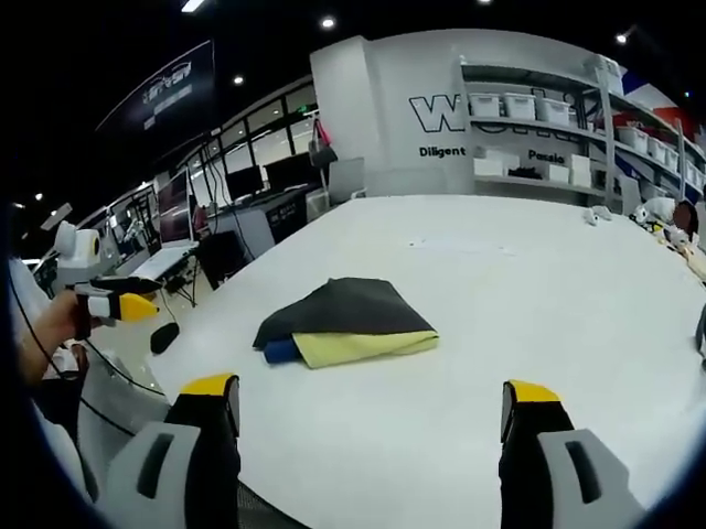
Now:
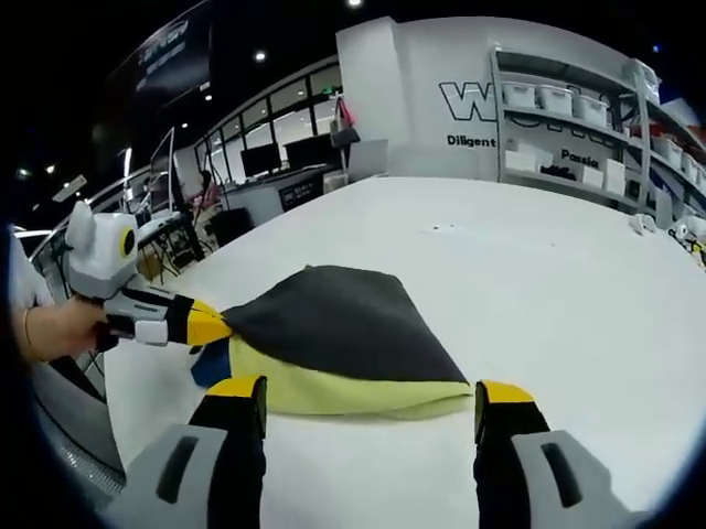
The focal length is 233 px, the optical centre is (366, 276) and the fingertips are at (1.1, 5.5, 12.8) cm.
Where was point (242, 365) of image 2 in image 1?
[306, 342]
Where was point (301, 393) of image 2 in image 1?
[348, 350]
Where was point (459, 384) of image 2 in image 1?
[431, 331]
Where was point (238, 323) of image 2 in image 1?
[299, 318]
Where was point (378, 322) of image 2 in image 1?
[382, 306]
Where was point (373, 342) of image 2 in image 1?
[381, 315]
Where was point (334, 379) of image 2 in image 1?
[364, 338]
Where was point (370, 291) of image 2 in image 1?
[374, 291]
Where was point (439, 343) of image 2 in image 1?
[417, 313]
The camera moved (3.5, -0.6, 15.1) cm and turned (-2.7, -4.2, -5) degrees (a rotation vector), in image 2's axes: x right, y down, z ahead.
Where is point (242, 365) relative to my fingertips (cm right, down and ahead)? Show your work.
In image 1: (306, 342)
Lens distortion: too large to triangulate
Depth ~ 16.1 cm
Right of the camera ~ -10.2 cm
Down from the camera ~ 7.3 cm
From the fingertips = (right, down, depth) - fingertips = (-10.2, 7.3, 16.1) - (1.1, 5.5, 12.8) = (-11.3, 1.8, 3.3) cm
If I closed now, would that point be between the fingertips? no
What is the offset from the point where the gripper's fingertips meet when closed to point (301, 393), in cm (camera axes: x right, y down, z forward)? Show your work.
In image 1: (348, 350)
Lens distortion: too large to triangulate
Depth ~ 15.0 cm
Right of the camera ~ -4.7 cm
Down from the camera ~ 8.6 cm
From the fingertips = (right, down, depth) - fingertips = (-4.7, 8.6, 15.0) - (1.1, 5.5, 12.8) = (-5.8, 3.1, 2.2) cm
If I closed now, would that point be between the fingertips? no
